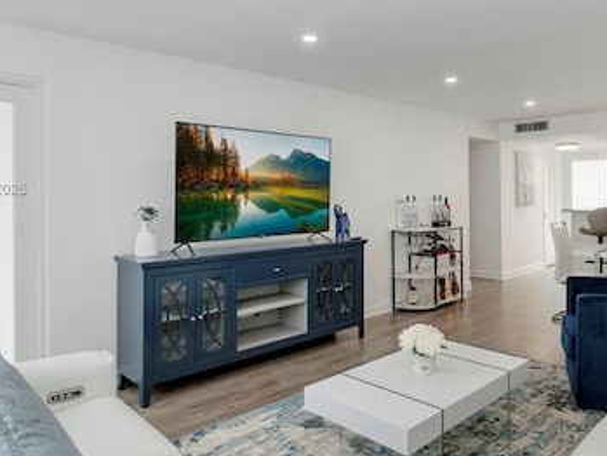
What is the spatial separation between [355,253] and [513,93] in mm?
2444

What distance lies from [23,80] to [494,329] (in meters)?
4.33

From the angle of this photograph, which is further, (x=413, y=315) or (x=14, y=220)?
(x=413, y=315)

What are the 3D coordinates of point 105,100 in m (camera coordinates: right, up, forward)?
(-1.37, 0.91, 3.60)

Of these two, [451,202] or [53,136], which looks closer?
[53,136]

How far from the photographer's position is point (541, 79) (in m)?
4.33

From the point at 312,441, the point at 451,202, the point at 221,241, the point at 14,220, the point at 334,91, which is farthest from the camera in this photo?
the point at 451,202

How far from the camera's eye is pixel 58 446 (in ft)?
3.27

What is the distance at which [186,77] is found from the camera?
3942 millimetres

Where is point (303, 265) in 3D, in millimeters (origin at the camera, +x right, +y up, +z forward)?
(23, -299, 4168)

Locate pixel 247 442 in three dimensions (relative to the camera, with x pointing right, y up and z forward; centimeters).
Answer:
(-27, -112, 275)

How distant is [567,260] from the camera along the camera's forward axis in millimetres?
4957

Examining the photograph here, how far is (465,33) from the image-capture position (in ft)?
10.3

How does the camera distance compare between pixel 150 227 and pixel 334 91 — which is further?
pixel 334 91

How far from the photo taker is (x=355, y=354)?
13.6 feet

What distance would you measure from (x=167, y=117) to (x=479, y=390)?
2.91 meters

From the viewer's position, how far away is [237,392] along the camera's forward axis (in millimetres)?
3470

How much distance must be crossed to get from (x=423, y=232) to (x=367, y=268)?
0.84 meters

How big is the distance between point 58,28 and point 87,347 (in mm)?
2113

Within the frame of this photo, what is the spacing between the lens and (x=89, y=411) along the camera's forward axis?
2.07 metres

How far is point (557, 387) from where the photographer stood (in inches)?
126

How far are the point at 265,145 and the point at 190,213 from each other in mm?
869

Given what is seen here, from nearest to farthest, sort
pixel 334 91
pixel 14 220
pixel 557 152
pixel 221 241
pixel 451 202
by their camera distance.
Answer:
pixel 14 220 < pixel 221 241 < pixel 334 91 < pixel 451 202 < pixel 557 152
